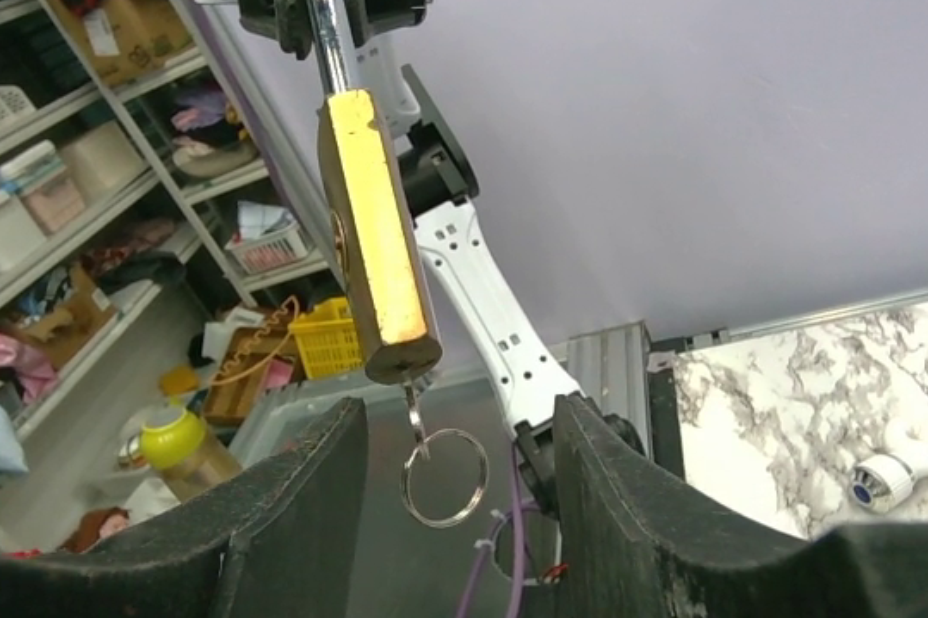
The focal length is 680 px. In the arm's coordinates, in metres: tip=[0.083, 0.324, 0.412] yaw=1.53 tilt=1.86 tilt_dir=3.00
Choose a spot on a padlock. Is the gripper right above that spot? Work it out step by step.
Padlock: pixel (371, 231)
Spot straight below the gripper: (460, 411)
Gap right in the picture ≈ 0.001 m
Gap up in the picture ≈ -0.003 m
Picture right, in the arm's axes = (cos(yaw), sin(yaw)) = (cos(1.53), sin(1.53)) = (0.041, 0.999)
Picture up, in the arm's axes = (-sin(yaw), cos(yaw)) = (-0.999, 0.041)
Move = gap right * picture right + gap up * picture up = 0.001 * (0.041, 0.999) + (-0.003) * (-0.999, 0.041) = (0.003, 0.001) m
New position = tip + move = (0.083, 0.324) + (0.003, 0.001) = (0.086, 0.325) m
Distance to move = sqrt(0.003^2 + 0.001^2) = 0.003 m
Lined up (within 0.02 m)? 0.003 < 0.02, so yes
